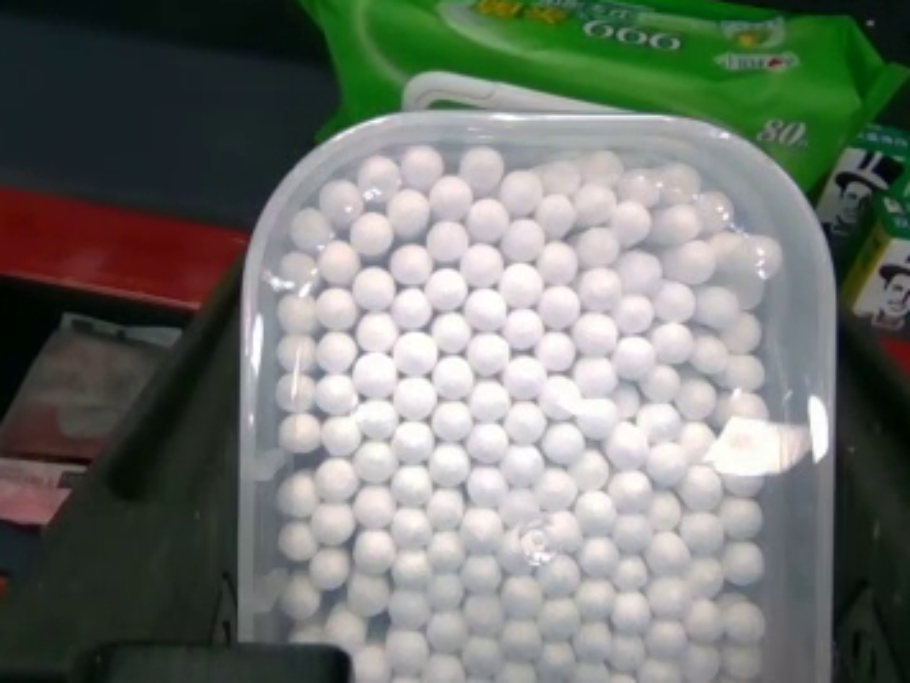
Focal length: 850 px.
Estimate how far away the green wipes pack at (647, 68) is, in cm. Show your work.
Physical span ~ 19.4 cm
Edge pixels: (325, 32), (889, 95)
Span in pixels = sqrt((889 - 325)**2 + (95 - 32)**2) = 568 px
Depth = focal length * physical span / span in pixels = 850 * 19.4 / 568 = 29.0 cm
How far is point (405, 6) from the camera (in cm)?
29.1
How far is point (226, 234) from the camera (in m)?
0.353
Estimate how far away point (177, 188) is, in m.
0.369
